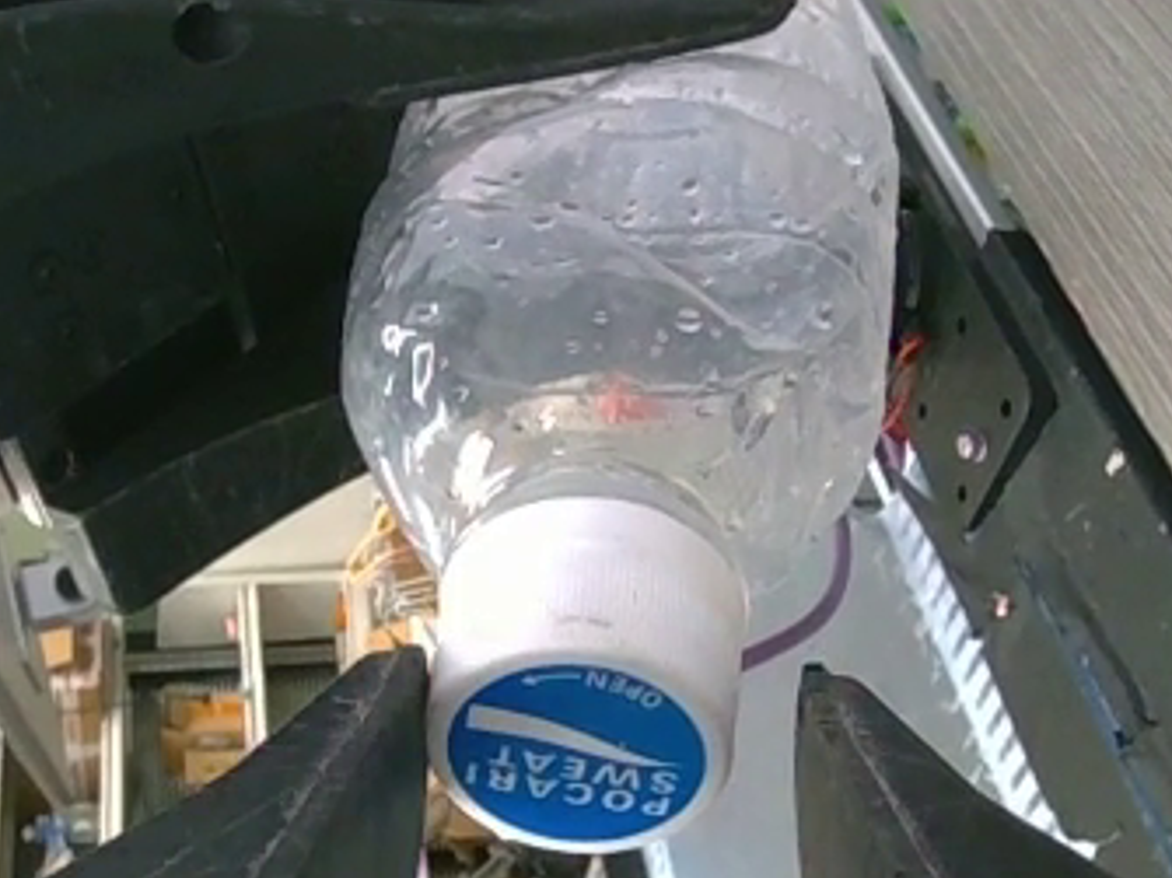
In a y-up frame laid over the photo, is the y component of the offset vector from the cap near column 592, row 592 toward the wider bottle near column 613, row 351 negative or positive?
positive
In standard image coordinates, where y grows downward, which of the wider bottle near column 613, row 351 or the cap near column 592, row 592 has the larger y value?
the cap
